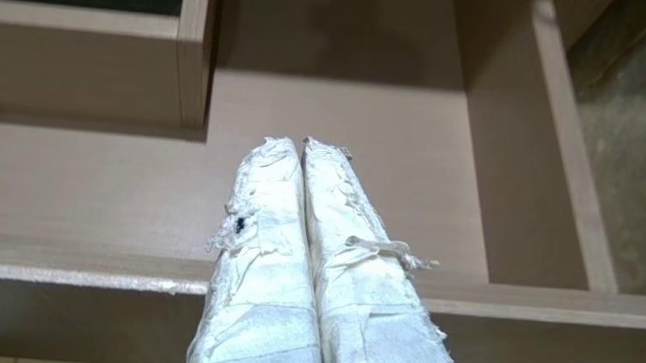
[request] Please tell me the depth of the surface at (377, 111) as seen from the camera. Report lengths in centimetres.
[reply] 50.1 cm.
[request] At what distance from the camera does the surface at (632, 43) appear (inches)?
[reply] The surface at (632, 43) sits about 19.4 in away.
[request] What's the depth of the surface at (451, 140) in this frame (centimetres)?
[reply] 50.3 cm or so.
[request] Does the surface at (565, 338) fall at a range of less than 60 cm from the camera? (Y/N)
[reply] Y.
